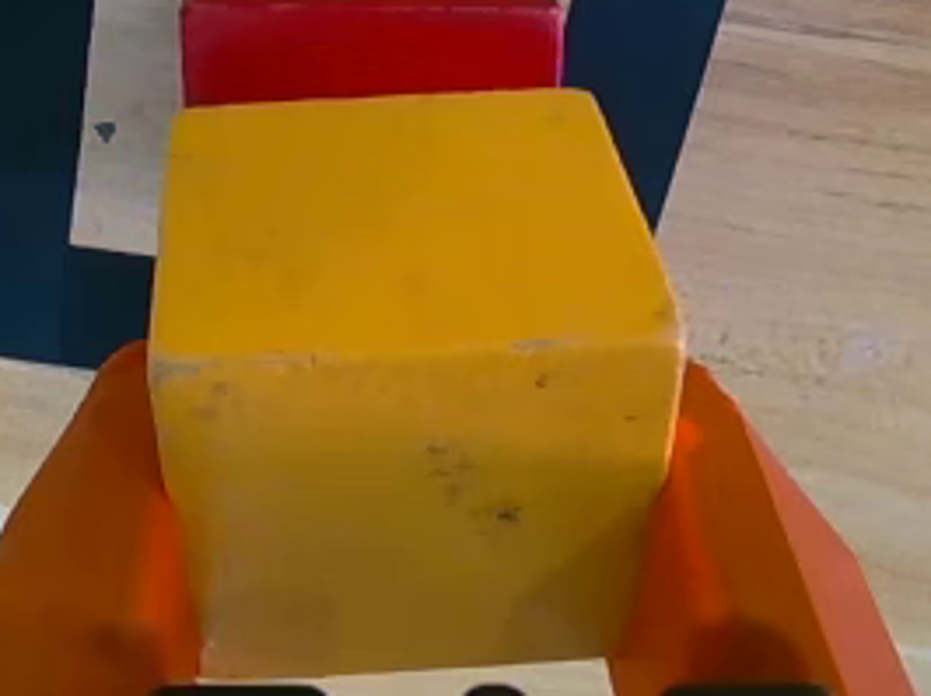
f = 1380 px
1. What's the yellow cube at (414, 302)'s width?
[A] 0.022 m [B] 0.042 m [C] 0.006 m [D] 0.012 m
B
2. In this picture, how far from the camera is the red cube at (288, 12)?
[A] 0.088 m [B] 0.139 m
B
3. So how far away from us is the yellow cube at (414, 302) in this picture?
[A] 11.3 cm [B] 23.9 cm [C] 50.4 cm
A
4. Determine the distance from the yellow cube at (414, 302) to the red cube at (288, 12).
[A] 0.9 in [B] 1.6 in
B
